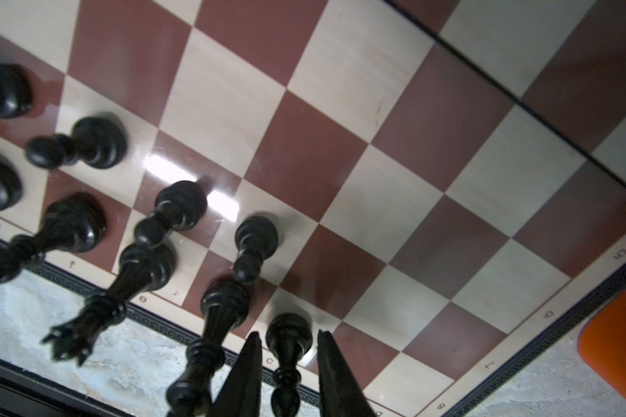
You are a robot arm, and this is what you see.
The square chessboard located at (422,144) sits 3 in from the gripper's fingertips.
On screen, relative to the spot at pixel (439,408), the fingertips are higher.
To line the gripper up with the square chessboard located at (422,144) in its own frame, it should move 2 in right and 3 in up.
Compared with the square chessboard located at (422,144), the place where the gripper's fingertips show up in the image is lower.
